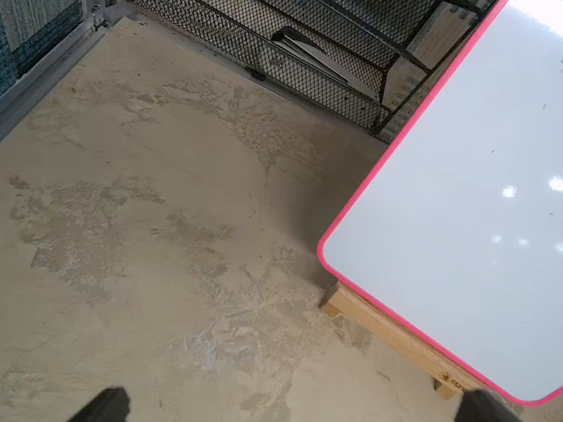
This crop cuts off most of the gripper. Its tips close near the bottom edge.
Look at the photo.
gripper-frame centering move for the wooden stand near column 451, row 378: 15 centimetres right, 20 centimetres down.
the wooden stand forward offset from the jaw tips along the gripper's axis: 17 centimetres.
